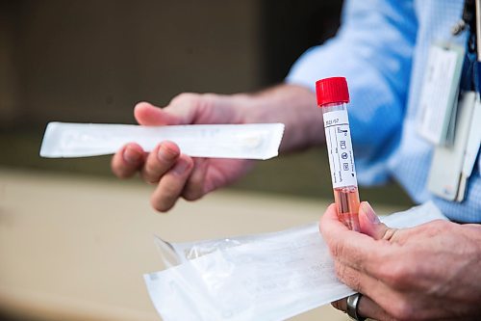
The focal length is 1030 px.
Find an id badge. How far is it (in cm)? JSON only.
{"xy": [457, 153], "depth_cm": 77.7}
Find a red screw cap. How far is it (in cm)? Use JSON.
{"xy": [332, 91], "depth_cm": 63.0}
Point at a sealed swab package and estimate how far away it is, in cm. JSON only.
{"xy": [156, 134], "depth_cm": 79.0}
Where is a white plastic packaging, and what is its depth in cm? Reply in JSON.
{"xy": [254, 275], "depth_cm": 65.5}
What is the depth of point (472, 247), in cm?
61.0
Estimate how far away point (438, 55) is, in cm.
80.7
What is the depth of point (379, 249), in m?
0.61
